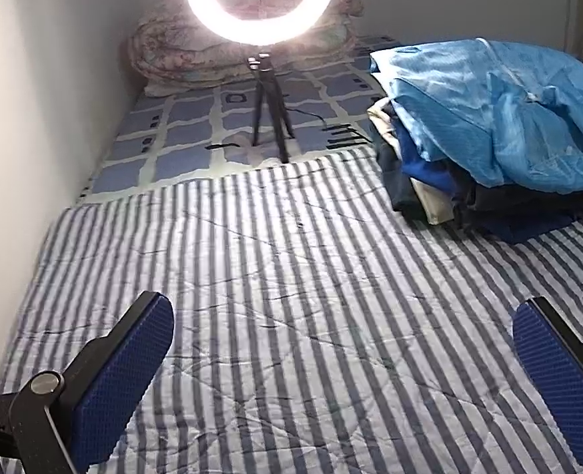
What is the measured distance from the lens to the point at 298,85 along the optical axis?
45.36 inches

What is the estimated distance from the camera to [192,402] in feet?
1.273

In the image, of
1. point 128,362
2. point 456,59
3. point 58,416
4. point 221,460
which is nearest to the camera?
point 58,416

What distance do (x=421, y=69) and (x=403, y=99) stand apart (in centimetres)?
7.9

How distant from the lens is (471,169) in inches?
17.83

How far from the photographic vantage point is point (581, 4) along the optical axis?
1633 millimetres

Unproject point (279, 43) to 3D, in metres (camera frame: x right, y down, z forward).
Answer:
(-0.026, -0.342, 0.677)

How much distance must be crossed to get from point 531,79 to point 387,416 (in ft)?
1.628

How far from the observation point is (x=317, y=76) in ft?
3.963

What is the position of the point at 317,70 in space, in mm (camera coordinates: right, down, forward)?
(80, -540, 1267)

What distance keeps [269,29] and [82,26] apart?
1.950 ft

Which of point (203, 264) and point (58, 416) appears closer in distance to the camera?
point (58, 416)

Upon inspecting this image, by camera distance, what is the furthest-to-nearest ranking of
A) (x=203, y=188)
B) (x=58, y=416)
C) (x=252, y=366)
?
1. (x=203, y=188)
2. (x=252, y=366)
3. (x=58, y=416)

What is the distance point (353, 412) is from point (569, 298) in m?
0.289

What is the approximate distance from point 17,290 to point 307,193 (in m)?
0.510

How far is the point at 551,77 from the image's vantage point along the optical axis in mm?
497

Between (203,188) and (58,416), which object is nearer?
(58,416)

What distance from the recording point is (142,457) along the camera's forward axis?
1.111 feet

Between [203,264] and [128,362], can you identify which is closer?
[128,362]

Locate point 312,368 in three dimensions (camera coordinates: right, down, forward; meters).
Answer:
(0.019, 0.135, 0.410)

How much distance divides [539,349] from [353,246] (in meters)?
0.461

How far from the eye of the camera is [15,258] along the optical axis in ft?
1.894

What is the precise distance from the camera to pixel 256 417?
0.370 metres
